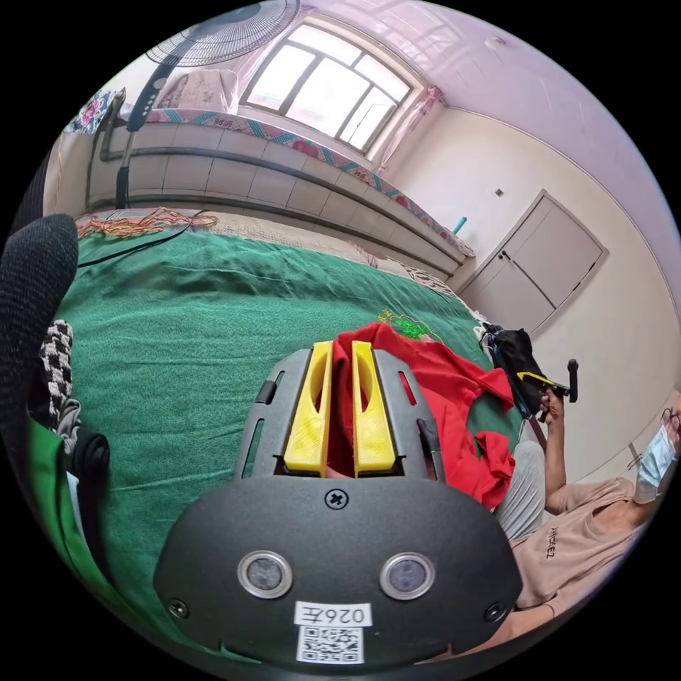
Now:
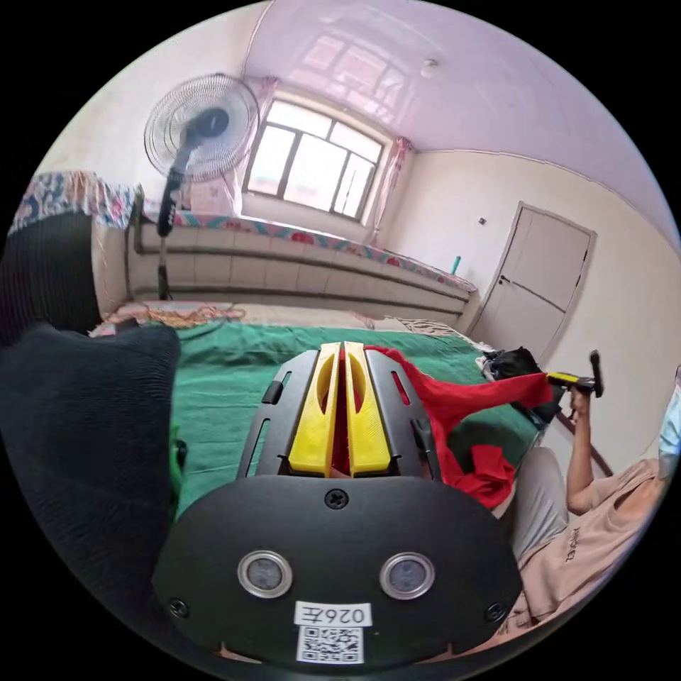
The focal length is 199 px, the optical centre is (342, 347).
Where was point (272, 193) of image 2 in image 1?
[273, 108]
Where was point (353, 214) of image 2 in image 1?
[360, 146]
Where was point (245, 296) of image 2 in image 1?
[220, 206]
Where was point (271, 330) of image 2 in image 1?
[250, 244]
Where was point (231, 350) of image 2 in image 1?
[188, 267]
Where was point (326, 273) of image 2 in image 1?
[324, 195]
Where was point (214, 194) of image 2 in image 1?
[207, 99]
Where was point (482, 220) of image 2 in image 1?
[499, 192]
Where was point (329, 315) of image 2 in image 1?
[325, 240]
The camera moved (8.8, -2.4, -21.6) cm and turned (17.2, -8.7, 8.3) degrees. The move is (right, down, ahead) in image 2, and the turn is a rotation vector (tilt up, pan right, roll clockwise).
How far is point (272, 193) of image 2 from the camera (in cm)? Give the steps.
Same point in image 1: (273, 108)
Lens distortion: too large to triangulate
Depth ≈ 304.0 cm
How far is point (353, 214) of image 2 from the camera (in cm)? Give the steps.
Same point in image 1: (360, 146)
Lens distortion: too large to triangulate
Depth ≈ 402.0 cm
